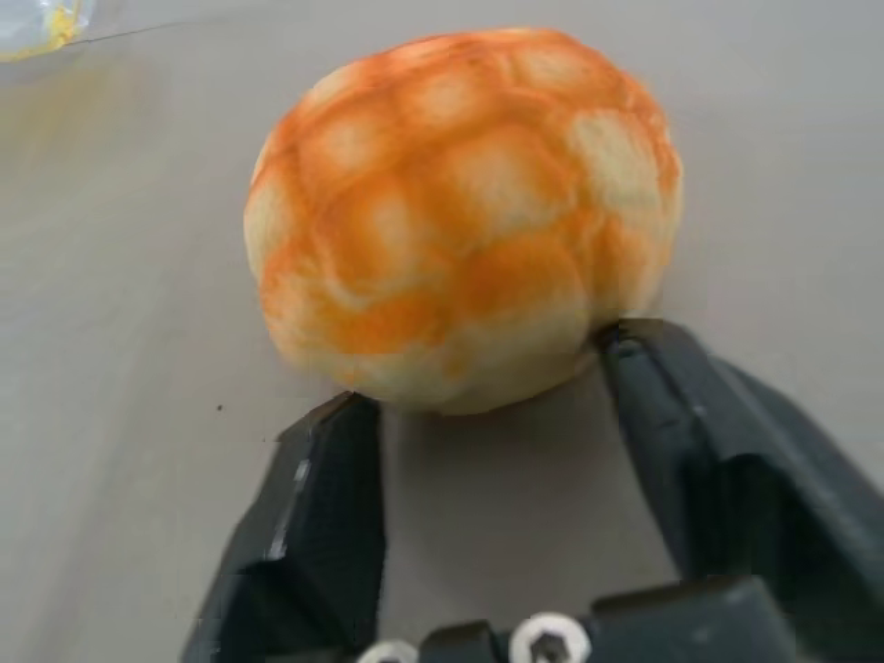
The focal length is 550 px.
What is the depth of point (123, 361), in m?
0.135
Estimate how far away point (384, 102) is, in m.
0.078
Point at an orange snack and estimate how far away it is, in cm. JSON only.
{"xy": [464, 200], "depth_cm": 7.2}
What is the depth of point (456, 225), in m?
0.072
